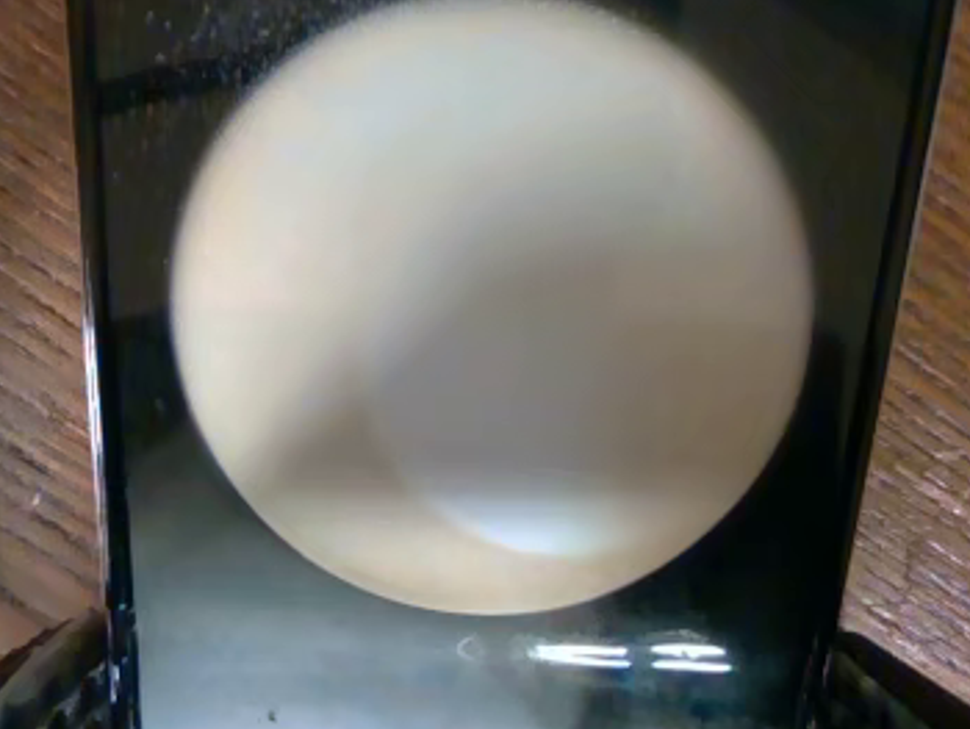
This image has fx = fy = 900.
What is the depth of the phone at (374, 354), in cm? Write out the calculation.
Real span: about 7.4 cm
Endpoints: (90, 354), (885, 354)
Apparent span = 885 - 90 = 795 px
Depth = focal length * real span / apparent span = 900 * 7.4 / 795 = 8.4 cm
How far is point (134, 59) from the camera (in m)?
0.077
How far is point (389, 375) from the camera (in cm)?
8.1
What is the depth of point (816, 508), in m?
0.087
